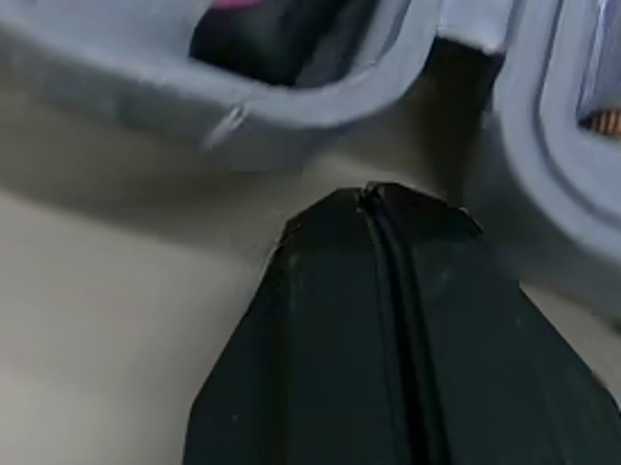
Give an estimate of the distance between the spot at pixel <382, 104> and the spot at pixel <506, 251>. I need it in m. They're about 0.021 m apart.
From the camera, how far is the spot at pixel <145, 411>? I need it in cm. Looks like 9.0 cm.
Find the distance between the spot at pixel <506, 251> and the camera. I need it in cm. I'd say 9.3 cm.
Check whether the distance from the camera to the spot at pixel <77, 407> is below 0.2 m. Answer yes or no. yes
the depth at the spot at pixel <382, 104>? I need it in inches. 3.4 in from the camera.
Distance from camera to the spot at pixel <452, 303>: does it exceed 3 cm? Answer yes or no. yes
